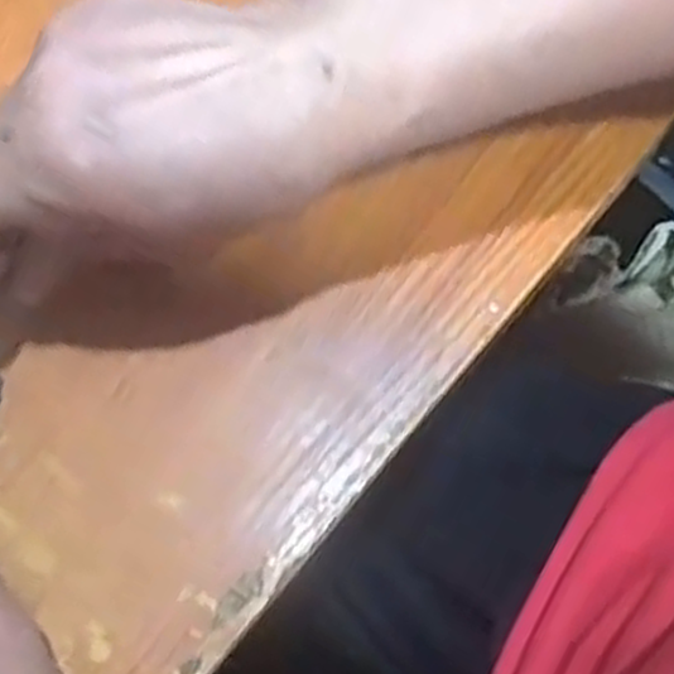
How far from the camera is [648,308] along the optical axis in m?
0.645

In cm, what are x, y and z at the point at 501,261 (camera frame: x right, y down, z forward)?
(5.8, -2.6, 37.2)

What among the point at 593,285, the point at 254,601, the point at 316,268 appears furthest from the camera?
the point at 593,285

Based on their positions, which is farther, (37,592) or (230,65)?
(37,592)

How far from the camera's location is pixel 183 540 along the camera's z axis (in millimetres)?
341

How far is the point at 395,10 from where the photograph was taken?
292 mm

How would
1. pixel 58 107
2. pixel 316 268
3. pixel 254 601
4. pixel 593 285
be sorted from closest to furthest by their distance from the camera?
pixel 58 107 → pixel 254 601 → pixel 316 268 → pixel 593 285

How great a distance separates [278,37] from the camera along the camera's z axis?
0.956 ft

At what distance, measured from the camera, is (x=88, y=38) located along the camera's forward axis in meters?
0.290

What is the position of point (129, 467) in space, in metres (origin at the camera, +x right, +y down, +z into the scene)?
(-0.073, 0.046, 0.350)

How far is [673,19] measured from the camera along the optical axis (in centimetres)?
29.8

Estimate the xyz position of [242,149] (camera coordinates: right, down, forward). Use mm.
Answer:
(-26, -51, 288)

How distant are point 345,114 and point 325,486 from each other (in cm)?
12.5

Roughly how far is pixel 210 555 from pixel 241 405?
54mm

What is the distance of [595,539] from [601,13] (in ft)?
0.768

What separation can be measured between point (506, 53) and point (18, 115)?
0.444ft

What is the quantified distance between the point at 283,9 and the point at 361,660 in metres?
0.316

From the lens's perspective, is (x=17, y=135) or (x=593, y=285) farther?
(x=593, y=285)

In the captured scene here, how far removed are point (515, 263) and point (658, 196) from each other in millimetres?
366

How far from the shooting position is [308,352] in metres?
0.363

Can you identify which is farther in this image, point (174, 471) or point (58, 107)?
point (174, 471)

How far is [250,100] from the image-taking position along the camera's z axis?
11.25 inches

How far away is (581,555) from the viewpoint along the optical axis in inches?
17.37
